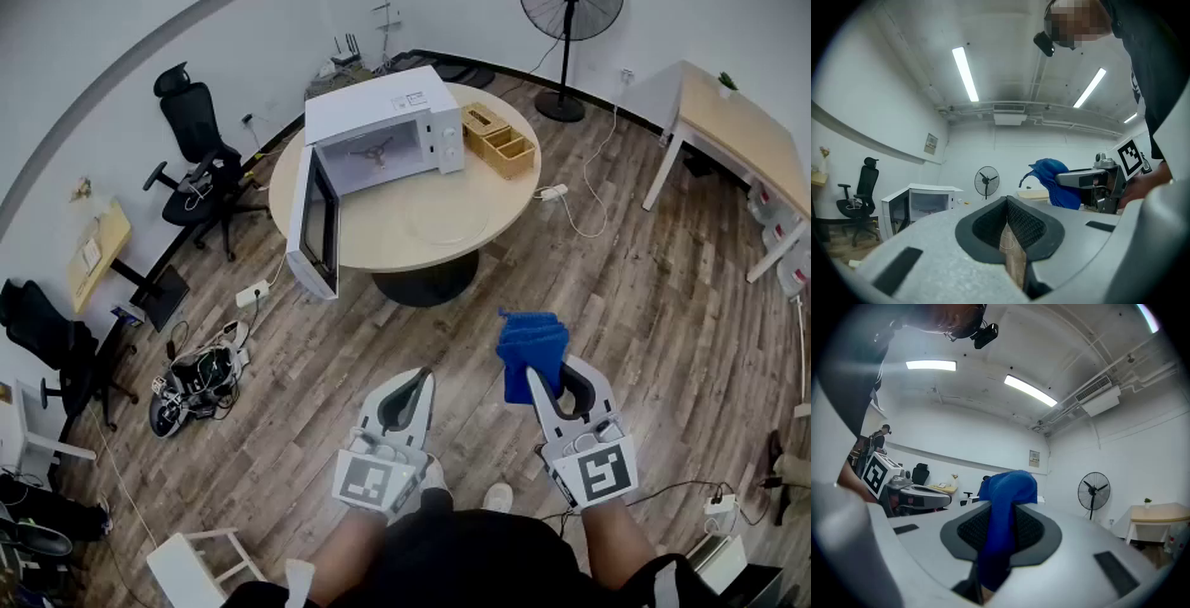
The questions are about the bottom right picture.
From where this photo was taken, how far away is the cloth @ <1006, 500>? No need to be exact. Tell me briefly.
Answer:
The range from the camera to the cloth @ <1006, 500> is 0.10 metres.
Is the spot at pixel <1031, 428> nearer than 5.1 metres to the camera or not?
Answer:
yes
